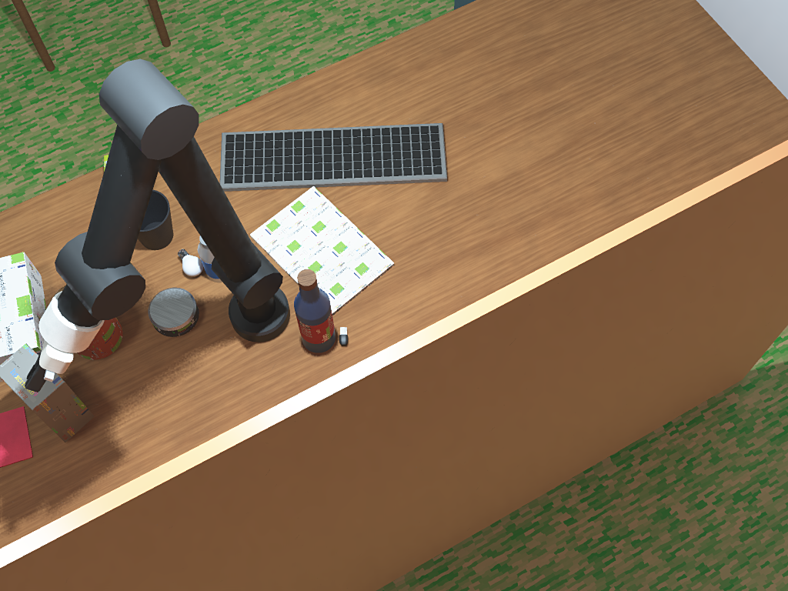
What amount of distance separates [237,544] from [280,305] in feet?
1.415

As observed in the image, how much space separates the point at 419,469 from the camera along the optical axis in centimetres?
169.0

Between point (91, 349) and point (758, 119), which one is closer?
point (91, 349)

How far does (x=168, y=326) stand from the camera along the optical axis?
171.5cm

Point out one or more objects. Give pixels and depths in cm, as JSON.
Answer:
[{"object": "box", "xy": [50, 398], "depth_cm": 153.2}, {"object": "bulb", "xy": [190, 263], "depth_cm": 176.8}]

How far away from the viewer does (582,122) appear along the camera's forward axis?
193.9 cm

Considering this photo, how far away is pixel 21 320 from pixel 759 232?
4.031ft

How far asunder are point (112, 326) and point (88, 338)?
36.5 cm

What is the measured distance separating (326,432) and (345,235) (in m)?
0.608

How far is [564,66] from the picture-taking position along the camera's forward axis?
2001 millimetres

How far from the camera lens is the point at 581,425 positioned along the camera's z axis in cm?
208.1

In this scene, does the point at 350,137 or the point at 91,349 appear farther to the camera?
the point at 350,137

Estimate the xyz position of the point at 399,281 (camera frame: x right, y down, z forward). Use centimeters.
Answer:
(1.1, -2.6, 178.8)

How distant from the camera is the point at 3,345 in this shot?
1641mm

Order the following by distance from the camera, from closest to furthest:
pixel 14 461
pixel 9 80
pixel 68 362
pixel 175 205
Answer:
pixel 68 362, pixel 14 461, pixel 175 205, pixel 9 80

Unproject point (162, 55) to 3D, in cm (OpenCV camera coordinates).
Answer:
(-75.6, -78.4, 320.9)

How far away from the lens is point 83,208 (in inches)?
73.48

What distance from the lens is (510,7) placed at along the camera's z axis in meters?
2.073
